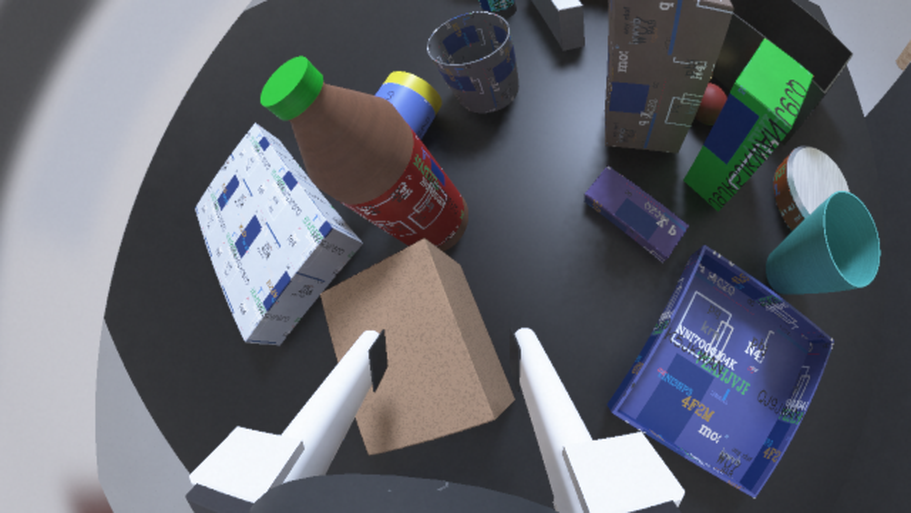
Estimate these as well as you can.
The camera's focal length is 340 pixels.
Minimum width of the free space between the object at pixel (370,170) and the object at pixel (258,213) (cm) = 4.3
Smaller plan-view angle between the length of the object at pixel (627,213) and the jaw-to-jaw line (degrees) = 45
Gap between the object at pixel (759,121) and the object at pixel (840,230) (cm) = 5.0
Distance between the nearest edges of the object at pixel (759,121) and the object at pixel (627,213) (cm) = 3.9
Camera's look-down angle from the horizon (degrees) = 66
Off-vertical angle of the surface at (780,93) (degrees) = 90
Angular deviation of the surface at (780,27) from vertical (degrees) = 0
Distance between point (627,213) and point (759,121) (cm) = 12.5
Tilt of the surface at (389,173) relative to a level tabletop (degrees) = 90
